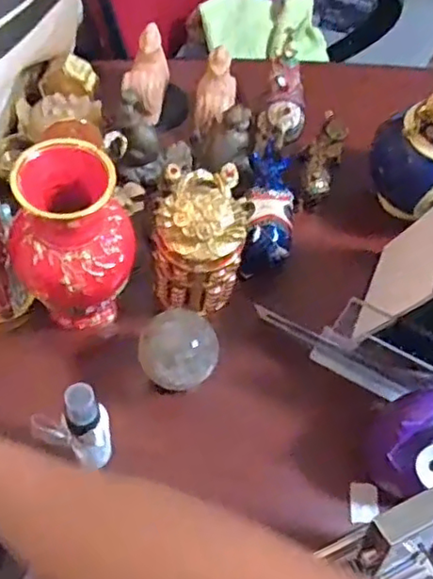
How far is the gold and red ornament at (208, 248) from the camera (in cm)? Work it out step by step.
Opposite edges: (228, 163), (192, 310)
True size ≈ 11.3 cm
Size in the image = √((228 − 192)² + (310 − 163)²) = 151 px
Focal length ≈ 620 px
Depth = focal length × true size ÷ size in the image = 620 × 11.3 ÷ 151 = 46.4 cm
